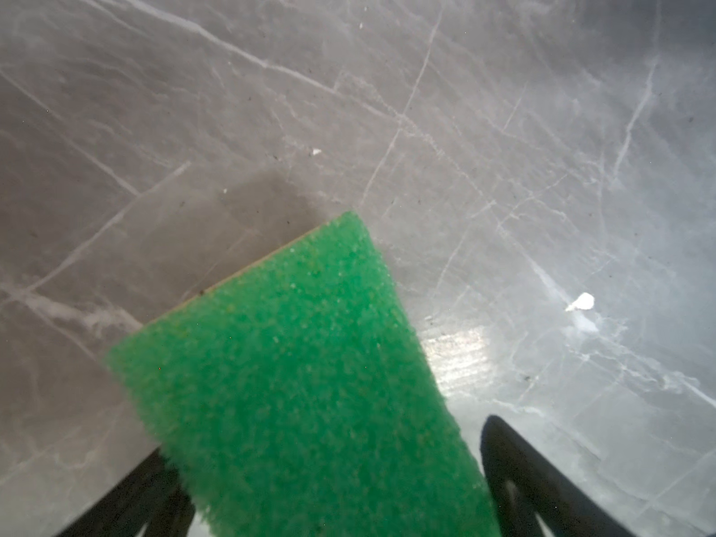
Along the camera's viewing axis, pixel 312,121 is 11.1 centimeters out.
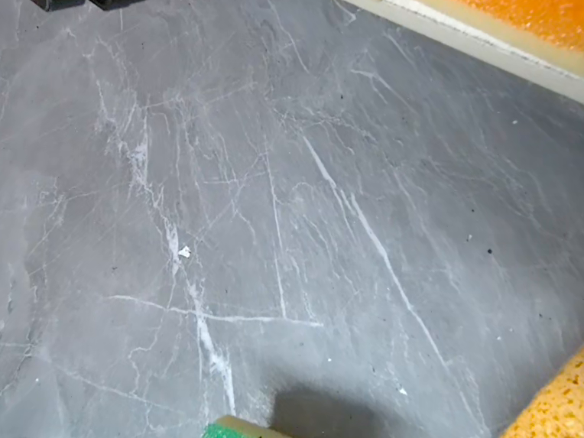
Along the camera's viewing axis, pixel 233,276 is 27.9 centimeters out.
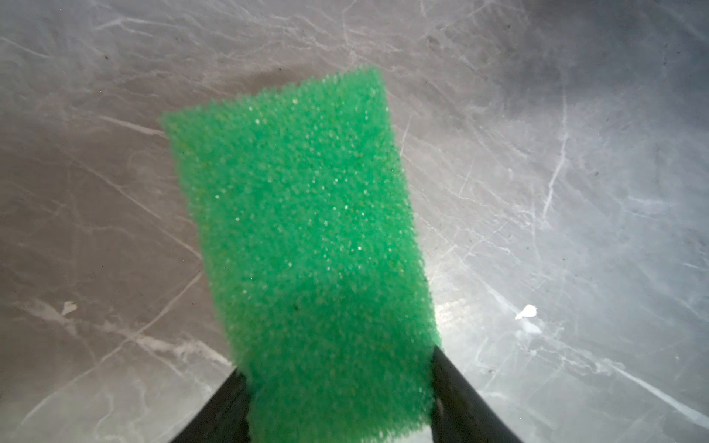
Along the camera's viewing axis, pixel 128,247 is 12.8 centimeters out.
